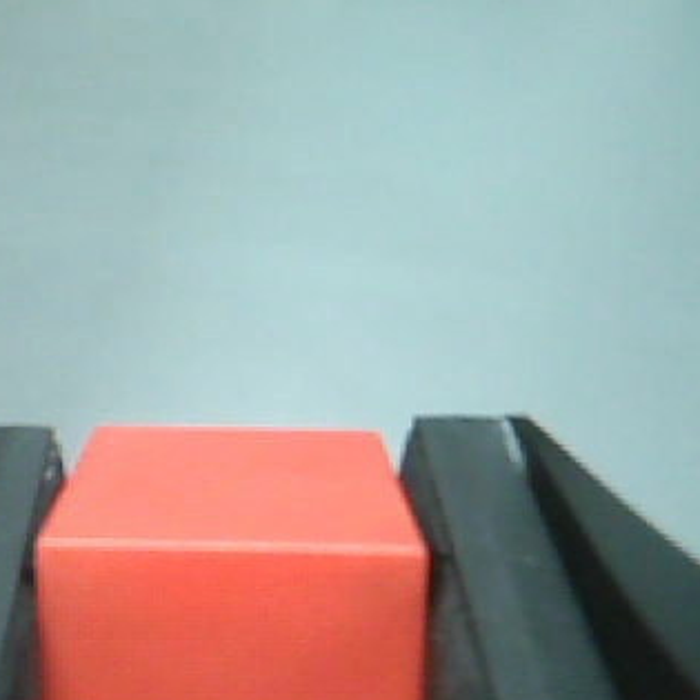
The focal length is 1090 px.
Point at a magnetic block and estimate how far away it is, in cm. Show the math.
Position in the image: (234, 598)
Edges: (36, 595), (427, 595)
Apparent size = 427 - 36 = 391 px
Physical size ~ 3.6 cm
Distance from the camera = focal length * physical size / apparent size = 1090 * 3.6 / 391 = 10.0 cm
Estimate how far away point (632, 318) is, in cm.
154.1
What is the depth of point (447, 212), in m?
1.74
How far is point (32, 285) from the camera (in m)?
1.60
